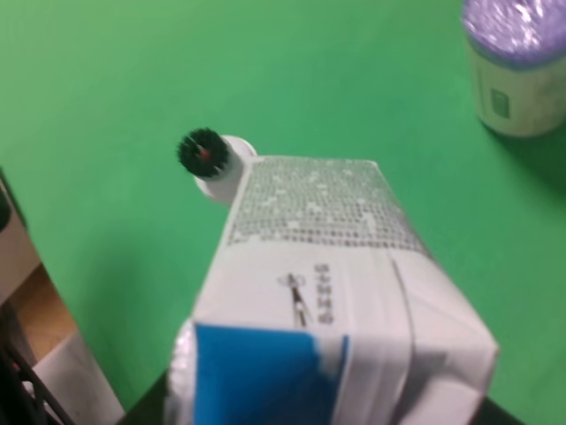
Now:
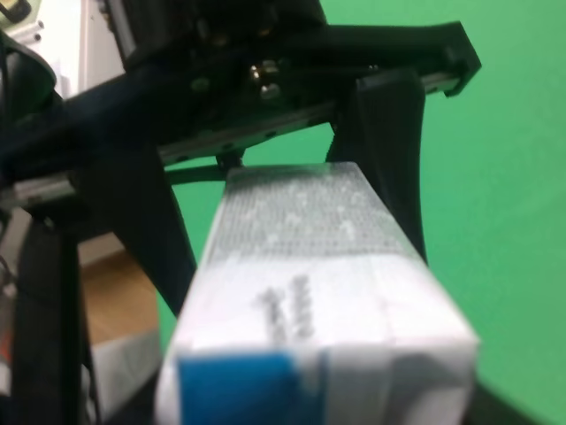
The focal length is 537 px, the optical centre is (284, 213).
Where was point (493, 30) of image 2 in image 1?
out of view
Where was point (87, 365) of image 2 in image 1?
[28, 379]
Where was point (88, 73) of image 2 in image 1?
out of view
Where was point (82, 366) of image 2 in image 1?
[20, 381]
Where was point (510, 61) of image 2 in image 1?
out of view
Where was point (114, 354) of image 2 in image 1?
[63, 354]
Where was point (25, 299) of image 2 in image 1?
out of view
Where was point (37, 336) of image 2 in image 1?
out of view
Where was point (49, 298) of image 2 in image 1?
out of view
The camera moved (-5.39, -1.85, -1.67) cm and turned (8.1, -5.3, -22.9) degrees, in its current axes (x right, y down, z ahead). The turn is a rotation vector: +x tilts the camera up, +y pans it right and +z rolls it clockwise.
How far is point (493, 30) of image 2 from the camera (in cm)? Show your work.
In image 1: out of view, so can't triangulate
Estimated depth ≈ 47.3 cm
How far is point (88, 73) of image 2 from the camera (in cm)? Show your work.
In image 1: out of view, so can't triangulate
Estimated depth ≈ 77.4 cm
